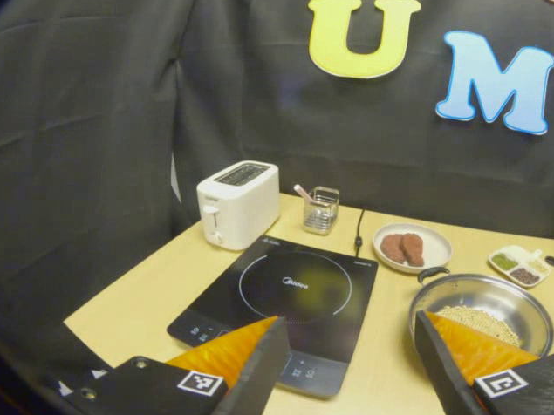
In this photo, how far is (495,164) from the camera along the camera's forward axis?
2.090 feet

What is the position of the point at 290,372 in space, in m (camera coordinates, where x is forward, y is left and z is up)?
(0.329, 0.001, -0.262)

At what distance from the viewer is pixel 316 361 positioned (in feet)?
1.134

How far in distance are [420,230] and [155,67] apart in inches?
42.64

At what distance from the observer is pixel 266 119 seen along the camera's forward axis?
91.2 cm

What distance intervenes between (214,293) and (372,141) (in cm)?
65.1

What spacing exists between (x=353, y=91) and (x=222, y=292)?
0.702m

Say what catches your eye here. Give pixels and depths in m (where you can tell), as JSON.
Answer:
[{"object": "wire utensil holder", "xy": [321, 208]}, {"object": "pot", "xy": [483, 294], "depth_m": 0.416}, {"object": "white toaster", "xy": [238, 203], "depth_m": 0.613}, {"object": "cooktop", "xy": [292, 292], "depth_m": 0.484}]

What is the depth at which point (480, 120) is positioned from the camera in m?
0.605

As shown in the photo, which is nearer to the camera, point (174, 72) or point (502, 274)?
point (502, 274)

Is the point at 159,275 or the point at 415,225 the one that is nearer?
the point at 159,275

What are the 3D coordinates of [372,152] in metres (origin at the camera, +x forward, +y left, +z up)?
(0.804, -0.289, 0.194)

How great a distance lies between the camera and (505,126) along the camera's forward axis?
0.573 m

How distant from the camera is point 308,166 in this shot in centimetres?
92.4

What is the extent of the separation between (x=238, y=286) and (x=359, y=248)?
31.2cm

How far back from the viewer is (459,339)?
0.100 m

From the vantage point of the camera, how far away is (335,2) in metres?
0.618

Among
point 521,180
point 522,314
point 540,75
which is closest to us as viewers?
point 522,314
